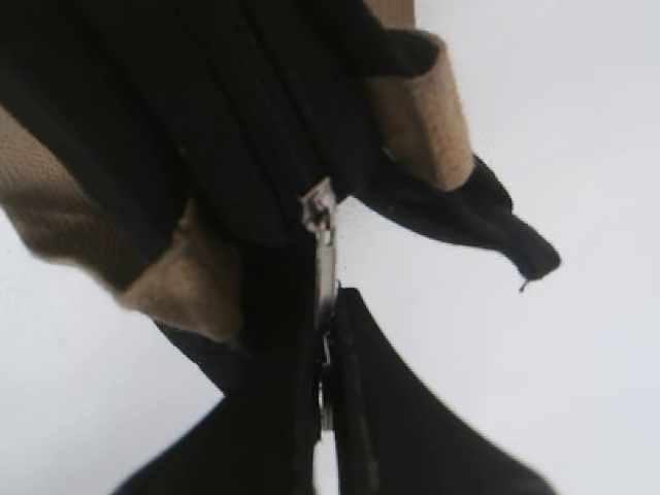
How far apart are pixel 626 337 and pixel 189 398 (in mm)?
317

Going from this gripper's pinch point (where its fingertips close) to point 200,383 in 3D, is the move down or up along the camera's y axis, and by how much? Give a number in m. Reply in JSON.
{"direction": "down", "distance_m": 0.069}

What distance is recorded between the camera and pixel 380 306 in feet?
1.075

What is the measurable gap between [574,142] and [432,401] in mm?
299

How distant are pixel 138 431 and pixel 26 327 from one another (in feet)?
0.299

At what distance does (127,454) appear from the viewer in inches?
12.36

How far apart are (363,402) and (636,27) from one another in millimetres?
338

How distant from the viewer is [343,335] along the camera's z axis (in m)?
0.096

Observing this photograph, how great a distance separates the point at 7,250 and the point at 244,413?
9.89 inches

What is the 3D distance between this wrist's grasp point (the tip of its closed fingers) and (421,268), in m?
0.214

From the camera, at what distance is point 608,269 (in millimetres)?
361

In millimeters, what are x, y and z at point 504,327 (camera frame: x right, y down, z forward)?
(120, 69, 355)

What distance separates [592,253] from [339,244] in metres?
0.182

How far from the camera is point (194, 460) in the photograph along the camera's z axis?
2.39 inches

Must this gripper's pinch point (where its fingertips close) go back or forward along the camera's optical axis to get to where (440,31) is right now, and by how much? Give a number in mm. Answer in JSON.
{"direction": "forward", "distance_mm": 167}

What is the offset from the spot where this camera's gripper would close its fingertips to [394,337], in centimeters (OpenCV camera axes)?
(4.2, 4.7, 21.5)

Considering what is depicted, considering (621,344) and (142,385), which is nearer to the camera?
(142,385)

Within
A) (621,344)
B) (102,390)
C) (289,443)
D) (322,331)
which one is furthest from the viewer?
(621,344)

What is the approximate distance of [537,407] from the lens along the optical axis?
15.00 inches

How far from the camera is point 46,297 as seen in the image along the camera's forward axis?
27.8cm

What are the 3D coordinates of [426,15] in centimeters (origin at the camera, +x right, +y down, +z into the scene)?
(5.2, -11.9, 28.4)

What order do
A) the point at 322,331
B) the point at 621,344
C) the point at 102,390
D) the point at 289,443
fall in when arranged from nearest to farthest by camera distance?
the point at 289,443 → the point at 322,331 → the point at 102,390 → the point at 621,344

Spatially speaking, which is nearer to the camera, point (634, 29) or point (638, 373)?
point (634, 29)

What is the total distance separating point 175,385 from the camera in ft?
1.014

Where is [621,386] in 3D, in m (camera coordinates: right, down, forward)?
(0.223, 0.122, 0.394)

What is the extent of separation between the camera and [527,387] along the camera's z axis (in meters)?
0.373
